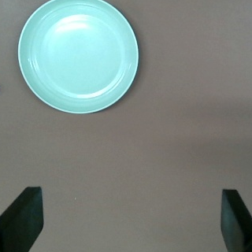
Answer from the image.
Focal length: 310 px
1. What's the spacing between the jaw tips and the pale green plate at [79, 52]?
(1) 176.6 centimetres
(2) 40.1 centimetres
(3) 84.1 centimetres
(2)
